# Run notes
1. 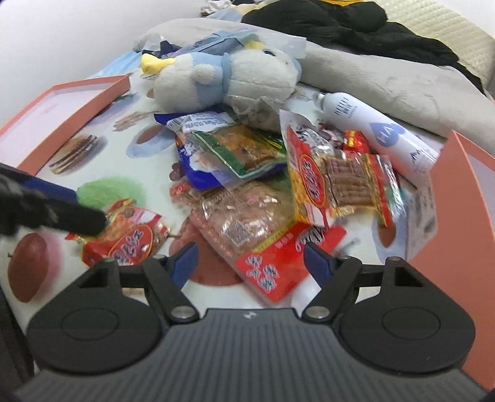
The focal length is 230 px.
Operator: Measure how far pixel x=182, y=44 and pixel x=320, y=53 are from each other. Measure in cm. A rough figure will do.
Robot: 35 cm
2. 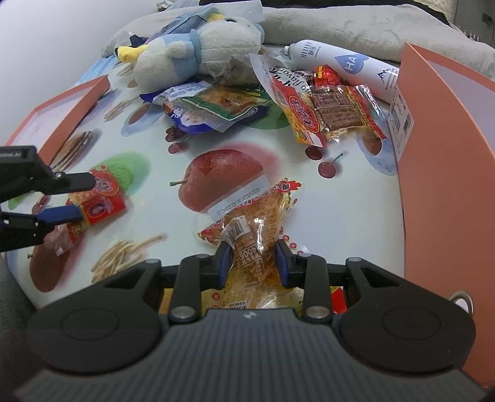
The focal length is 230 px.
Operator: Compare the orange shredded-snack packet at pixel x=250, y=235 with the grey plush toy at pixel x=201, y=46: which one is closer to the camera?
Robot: The orange shredded-snack packet
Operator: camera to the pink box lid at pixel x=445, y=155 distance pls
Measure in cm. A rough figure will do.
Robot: 11 cm
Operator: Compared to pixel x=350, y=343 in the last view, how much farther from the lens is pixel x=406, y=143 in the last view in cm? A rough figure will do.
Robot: 15 cm
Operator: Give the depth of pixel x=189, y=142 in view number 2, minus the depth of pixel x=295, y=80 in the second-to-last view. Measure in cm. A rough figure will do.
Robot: -7 cm
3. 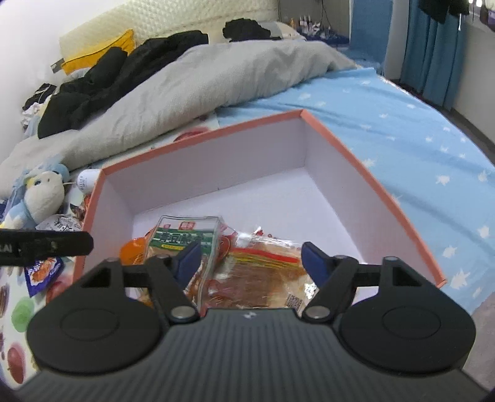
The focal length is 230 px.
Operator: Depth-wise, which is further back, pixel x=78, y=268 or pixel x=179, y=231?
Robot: Pixel x=179, y=231
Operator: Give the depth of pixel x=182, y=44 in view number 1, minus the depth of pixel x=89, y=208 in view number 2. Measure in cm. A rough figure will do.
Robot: 30 cm
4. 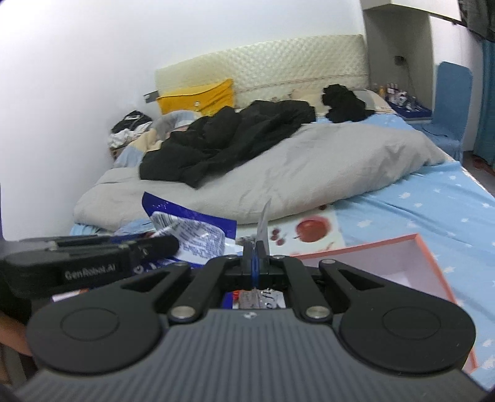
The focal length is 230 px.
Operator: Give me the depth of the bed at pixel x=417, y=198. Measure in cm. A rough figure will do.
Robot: 58 cm
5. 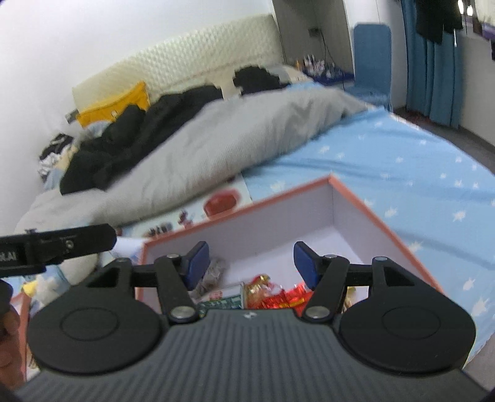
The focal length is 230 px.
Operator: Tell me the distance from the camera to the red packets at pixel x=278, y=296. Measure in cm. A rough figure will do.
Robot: 31 cm
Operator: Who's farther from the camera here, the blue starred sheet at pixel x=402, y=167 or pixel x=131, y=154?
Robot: Pixel x=131, y=154
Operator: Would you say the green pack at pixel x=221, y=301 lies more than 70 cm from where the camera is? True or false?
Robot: False
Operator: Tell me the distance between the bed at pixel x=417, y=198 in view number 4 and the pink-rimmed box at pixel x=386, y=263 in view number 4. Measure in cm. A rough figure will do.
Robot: 32 cm
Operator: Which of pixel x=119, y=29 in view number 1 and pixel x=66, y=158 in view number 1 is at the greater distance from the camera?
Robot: Pixel x=119, y=29 in view number 1
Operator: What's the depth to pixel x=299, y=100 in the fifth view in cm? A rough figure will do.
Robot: 67 cm
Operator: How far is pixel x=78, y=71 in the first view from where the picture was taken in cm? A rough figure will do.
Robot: 80 cm
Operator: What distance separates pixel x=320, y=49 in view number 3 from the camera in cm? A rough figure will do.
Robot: 62 cm
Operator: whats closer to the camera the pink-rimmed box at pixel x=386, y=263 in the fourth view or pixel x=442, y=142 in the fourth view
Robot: The pink-rimmed box at pixel x=386, y=263 in the fourth view
